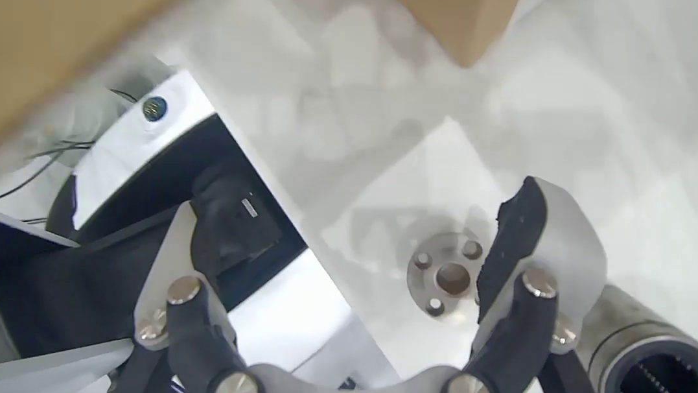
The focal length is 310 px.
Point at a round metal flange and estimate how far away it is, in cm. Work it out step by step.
Location: (442, 281)
Edges: (436, 317), (450, 232)
Size in pixels = sqrt((450 - 436)**2 + (317 - 232)**2) = 86 px
Physical size ~ 5.4 cm
Distance = focal length * physical size / size in pixels = 310 * 5.4 / 86 = 19.5 cm
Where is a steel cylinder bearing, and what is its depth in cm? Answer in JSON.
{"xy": [658, 367], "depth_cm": 12.8}
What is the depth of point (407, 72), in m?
0.21
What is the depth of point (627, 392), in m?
0.13
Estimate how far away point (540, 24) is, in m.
0.19
